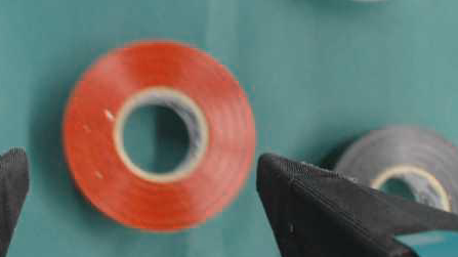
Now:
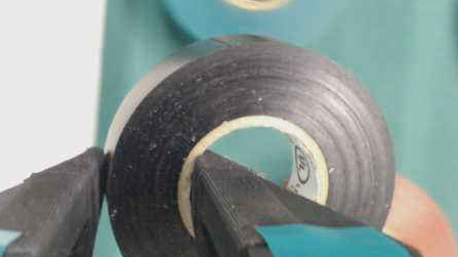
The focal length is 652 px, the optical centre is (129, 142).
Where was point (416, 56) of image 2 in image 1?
out of view
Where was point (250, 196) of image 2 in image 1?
on the gripper
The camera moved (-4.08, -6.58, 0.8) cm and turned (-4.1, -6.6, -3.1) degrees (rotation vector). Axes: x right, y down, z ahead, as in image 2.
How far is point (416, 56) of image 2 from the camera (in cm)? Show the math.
Match in image 1: out of view, so can't triangulate
Estimated depth ≈ 26.2 cm
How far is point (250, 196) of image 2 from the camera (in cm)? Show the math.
Match in image 1: it moves with the camera, so can't triangulate
Estimated depth ≈ 10.7 cm
